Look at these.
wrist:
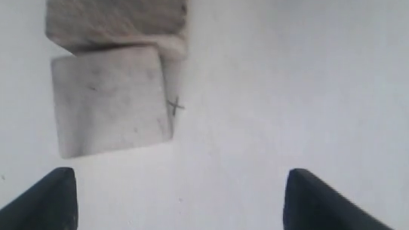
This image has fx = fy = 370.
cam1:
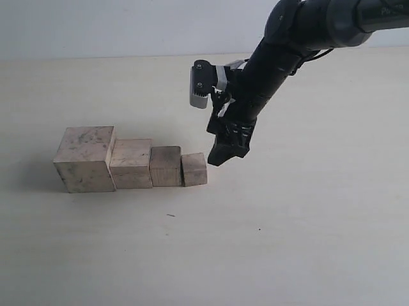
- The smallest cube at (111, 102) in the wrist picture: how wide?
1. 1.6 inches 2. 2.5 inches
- 1
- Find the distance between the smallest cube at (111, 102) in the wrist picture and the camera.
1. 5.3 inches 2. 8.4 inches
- 1
